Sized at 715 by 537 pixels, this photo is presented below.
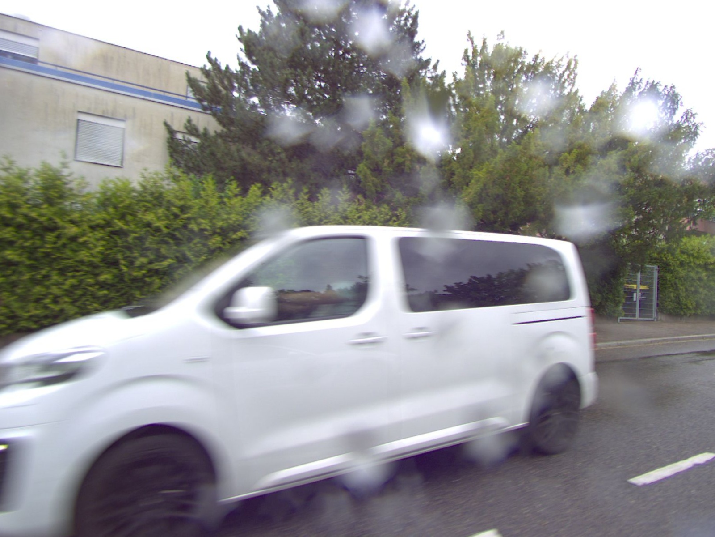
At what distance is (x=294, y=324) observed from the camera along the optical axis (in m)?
2.76

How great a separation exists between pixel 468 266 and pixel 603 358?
73.3 inches

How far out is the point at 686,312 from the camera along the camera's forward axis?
708 inches

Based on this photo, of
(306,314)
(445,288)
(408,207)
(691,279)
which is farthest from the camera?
(691,279)

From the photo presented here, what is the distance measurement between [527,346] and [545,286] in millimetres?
617

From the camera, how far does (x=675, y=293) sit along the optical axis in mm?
17064

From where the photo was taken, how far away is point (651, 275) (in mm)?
16947

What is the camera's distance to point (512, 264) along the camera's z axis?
3.61 m

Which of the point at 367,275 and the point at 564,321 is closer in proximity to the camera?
the point at 367,275

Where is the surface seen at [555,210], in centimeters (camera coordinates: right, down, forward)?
(475, -134, 1051)

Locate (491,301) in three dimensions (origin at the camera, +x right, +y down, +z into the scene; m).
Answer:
(1.07, 0.25, 3.50)

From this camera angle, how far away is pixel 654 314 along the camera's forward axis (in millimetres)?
16991

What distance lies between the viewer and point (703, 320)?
1652cm

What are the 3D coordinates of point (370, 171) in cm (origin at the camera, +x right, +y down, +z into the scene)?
(35, -259, 1225)

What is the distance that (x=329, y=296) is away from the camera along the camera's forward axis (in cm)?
280

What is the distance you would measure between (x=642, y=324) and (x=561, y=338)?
12775 mm

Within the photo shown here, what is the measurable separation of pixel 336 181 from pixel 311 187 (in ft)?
2.89

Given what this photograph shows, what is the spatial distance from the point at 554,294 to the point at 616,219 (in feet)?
29.4

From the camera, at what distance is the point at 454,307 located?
336cm

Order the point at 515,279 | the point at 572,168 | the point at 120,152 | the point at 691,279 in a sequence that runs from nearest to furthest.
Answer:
the point at 515,279 < the point at 572,168 < the point at 120,152 < the point at 691,279

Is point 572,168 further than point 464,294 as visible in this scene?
Yes

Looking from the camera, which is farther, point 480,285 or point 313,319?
point 480,285

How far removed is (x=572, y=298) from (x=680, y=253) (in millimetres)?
16914
